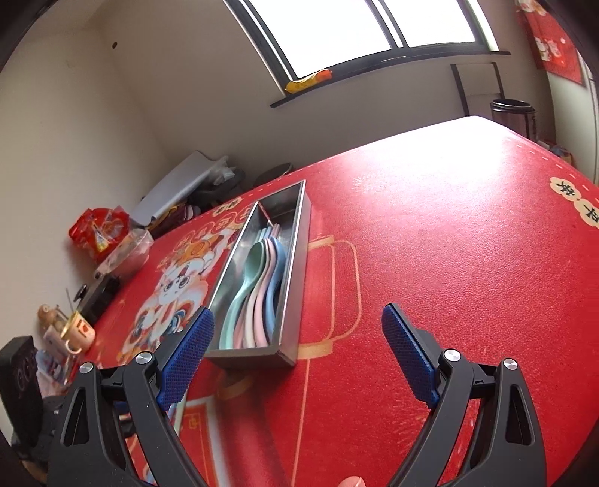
Prompt: Range to the spot at pixel (348, 127)?
[1] 189mm [2] 338mm [3] 1080mm [4] 604mm
Response: 3

Prompt: Could you check if the spot at pixel (201, 136) is closer to the camera than 800mm?
[1] No [2] Yes
Response: 1

Prompt: Roughly how far is the spot at pixel (289, 79) from the spot at pixel (225, 133) in the actual scene?
[1] 485mm [2] 747mm [3] 1151mm [4] 315mm
Response: 1

Prompt: which one closer to camera, the spot at pixel (289, 79) or the spot at pixel (269, 290)?
[1] the spot at pixel (289, 79) [2] the spot at pixel (269, 290)
Response: 2

Prompt: Say the depth of the spot at pixel (322, 193).
[1] 185mm [2] 393mm
Response: 2

